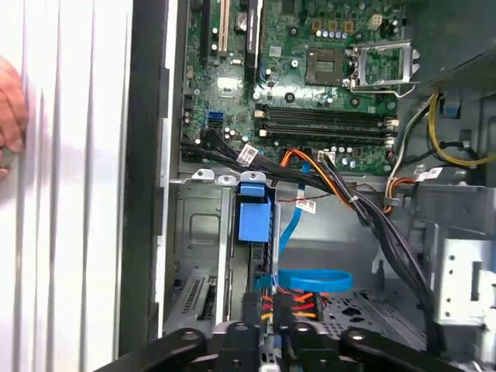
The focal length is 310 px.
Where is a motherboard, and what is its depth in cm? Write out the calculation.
Position in the image: (273, 66)
Edges: (185, 76), (394, 87)
Size in pixels = sqrt((394 - 185)^2 + (87 - 76)^2) = 209 px
Real size: about 23.7 cm
Depth = focal length * real size / size in pixels = 310 * 23.7 / 209 = 35.2 cm
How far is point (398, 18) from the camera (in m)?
0.350
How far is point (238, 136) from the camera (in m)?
0.349
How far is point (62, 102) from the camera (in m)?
0.363
